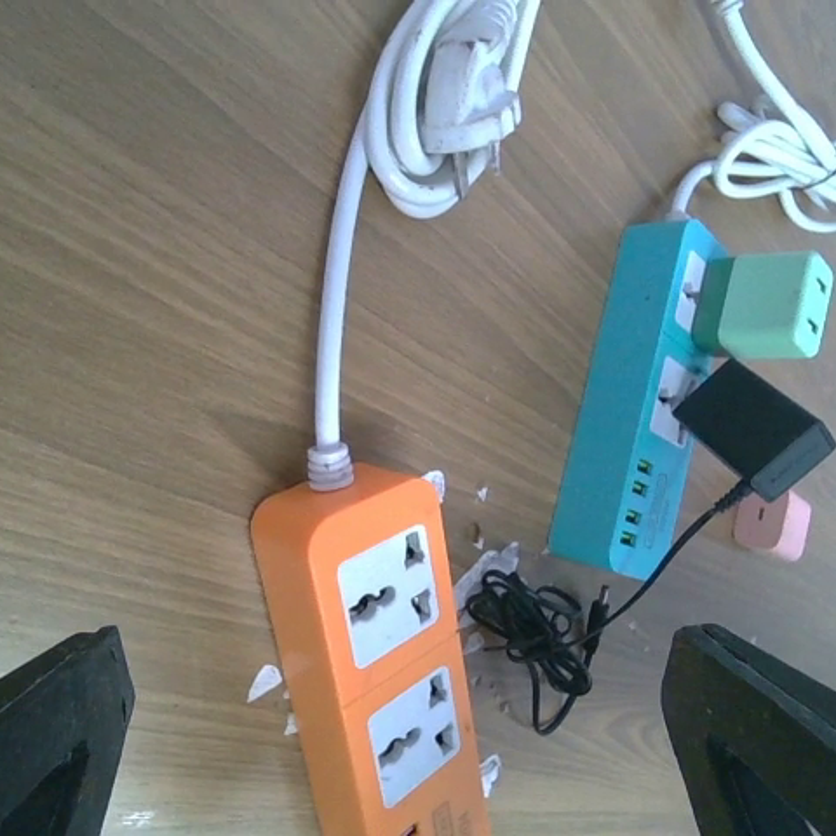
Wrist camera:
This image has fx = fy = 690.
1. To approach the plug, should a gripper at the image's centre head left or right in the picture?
Right
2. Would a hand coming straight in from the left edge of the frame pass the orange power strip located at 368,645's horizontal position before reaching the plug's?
Yes
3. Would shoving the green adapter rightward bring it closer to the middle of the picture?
No
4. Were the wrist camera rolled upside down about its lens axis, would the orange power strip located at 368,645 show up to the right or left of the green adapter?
Right
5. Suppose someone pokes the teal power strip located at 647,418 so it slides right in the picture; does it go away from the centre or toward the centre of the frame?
Away from the centre
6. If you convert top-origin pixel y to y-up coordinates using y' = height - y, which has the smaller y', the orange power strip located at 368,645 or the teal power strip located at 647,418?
The orange power strip
